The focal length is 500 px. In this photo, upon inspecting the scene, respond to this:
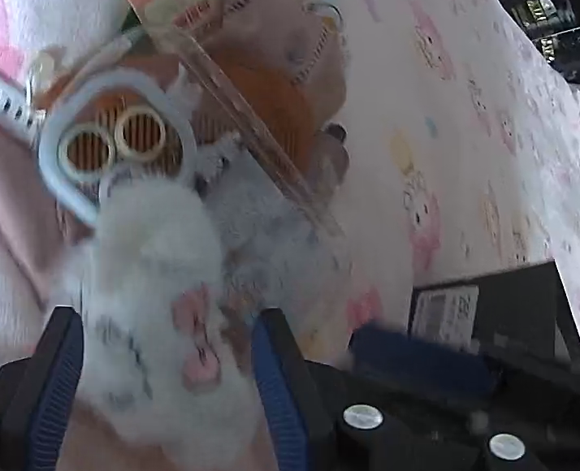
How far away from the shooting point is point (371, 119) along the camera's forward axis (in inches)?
11.58

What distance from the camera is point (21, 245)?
130mm

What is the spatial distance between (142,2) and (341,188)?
13.9cm

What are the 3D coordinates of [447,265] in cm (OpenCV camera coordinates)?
(12.2, 2.4, 37.1)

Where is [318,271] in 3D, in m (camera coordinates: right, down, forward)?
(0.012, 0.015, 0.215)

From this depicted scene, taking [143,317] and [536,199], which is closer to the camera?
[143,317]

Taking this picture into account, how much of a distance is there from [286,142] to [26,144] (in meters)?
0.102

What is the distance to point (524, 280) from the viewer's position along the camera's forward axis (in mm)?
292

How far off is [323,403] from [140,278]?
0.068 m

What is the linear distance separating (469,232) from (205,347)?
0.329m

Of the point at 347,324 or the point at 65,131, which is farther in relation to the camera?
the point at 347,324

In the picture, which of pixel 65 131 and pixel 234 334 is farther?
pixel 234 334

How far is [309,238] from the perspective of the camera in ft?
0.684

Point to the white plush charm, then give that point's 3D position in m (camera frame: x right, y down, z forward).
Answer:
(157, 314), at (-0.037, 0.022, 0.135)

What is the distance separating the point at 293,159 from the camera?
0.203m

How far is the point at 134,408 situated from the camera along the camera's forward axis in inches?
5.31

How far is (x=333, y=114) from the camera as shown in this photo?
0.825ft

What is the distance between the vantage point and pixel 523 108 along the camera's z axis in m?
0.860
